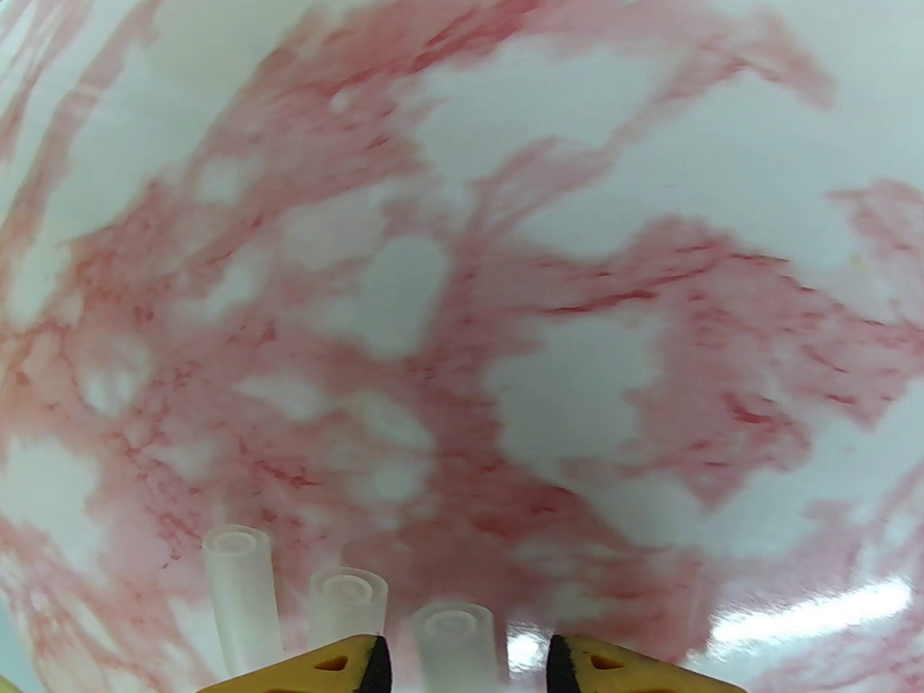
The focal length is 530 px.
The side offset from the fingertips to the short translucent plastic cap at pixel (x=235, y=550) works out to 43 millimeters to the left.
Depth-wise, along the approach, the short translucent plastic cap at pixel (x=235, y=550) lies in front of the fingers by 16 millimeters.
To line the gripper up with the short translucent plastic cap at pixel (x=235, y=550) in its own frame, it must move 7 millimeters up.
